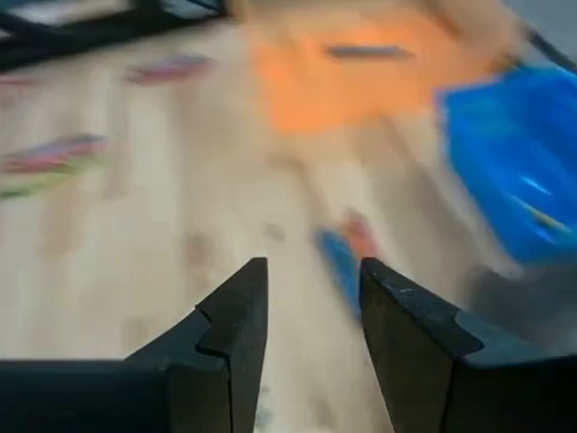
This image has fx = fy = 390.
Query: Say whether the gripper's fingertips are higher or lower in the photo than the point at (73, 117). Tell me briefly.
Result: The gripper's fingertips are lower in the photo.
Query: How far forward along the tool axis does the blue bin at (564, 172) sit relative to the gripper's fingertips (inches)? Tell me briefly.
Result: 9.0 inches along the approach axis.
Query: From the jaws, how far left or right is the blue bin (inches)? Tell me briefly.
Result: That's 9.0 inches right.
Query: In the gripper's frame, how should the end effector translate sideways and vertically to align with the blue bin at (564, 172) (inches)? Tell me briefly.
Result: Move 9.0 inches right and 1.1 inches down.
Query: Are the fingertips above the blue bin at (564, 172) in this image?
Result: No.
